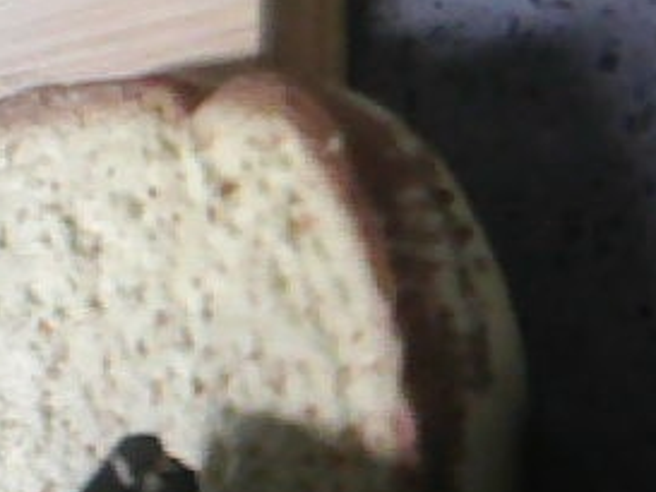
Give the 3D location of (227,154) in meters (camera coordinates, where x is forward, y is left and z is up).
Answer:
(0.128, 0.011, 0.010)

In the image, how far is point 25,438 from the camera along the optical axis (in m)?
0.16

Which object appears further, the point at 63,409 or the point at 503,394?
the point at 63,409

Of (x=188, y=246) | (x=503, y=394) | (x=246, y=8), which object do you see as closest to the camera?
(x=503, y=394)

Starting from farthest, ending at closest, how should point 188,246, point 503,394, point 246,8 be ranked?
point 246,8
point 188,246
point 503,394

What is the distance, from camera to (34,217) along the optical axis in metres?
0.16

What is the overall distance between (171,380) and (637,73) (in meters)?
0.06

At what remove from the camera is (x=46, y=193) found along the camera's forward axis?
0.512 feet

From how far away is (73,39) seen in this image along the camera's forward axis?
186 mm

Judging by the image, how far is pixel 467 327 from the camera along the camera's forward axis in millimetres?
112

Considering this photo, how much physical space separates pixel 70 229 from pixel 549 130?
62 millimetres

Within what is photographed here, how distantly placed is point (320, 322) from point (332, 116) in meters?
0.02

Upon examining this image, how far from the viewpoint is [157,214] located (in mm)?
137

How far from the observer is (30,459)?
158 mm

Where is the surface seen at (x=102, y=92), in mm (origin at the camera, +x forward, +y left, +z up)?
(145, 28, 19)

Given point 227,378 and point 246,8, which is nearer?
point 227,378

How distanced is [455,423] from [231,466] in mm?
28

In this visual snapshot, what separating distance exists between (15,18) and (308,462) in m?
0.11

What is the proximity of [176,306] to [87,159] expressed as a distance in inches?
1.02

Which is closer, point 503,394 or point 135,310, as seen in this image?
point 503,394

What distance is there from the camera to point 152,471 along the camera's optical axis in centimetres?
10.5

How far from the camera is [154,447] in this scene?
112 mm

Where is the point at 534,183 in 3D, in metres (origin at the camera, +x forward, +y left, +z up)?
(0.140, -0.024, 0.007)
